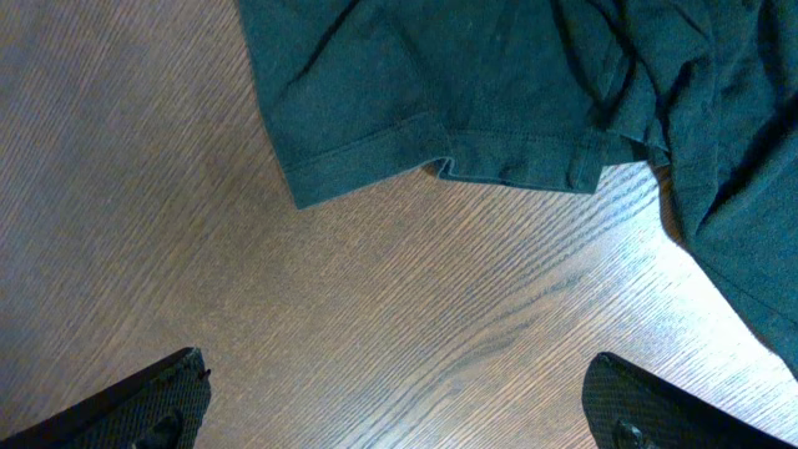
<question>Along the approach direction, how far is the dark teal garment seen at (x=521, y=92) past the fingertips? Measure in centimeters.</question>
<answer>13.4 centimeters or so.</answer>
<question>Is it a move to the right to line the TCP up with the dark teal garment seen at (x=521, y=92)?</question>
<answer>yep</answer>
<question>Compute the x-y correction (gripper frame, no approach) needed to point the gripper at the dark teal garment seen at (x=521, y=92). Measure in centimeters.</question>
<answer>Move 6.1 centimeters right and 4.7 centimeters up.</answer>
